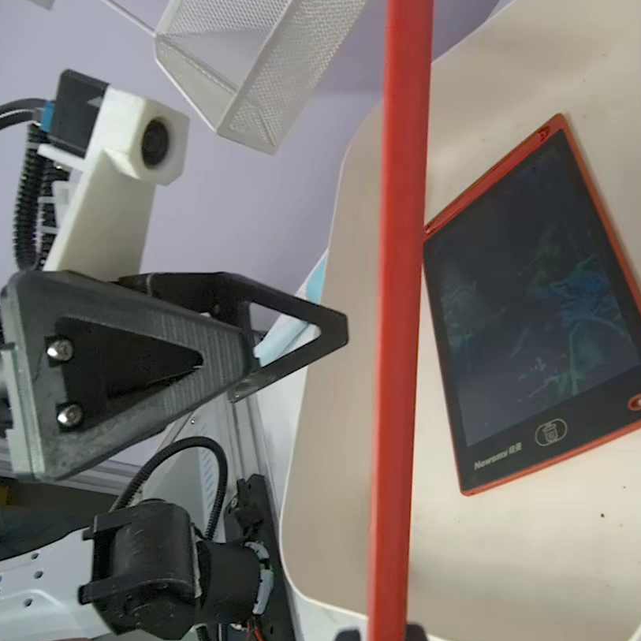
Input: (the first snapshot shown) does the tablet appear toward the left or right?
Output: Right.
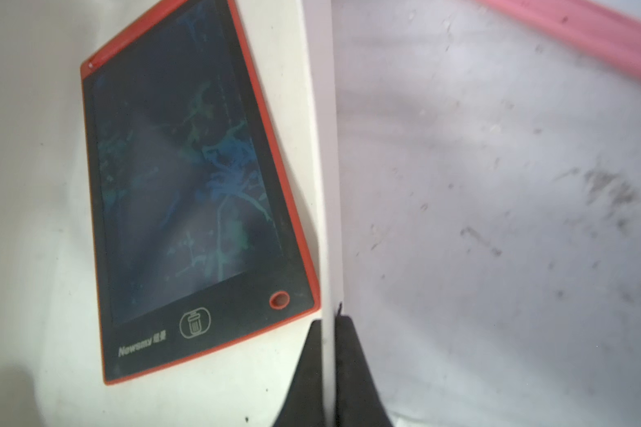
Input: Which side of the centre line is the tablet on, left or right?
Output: Left.
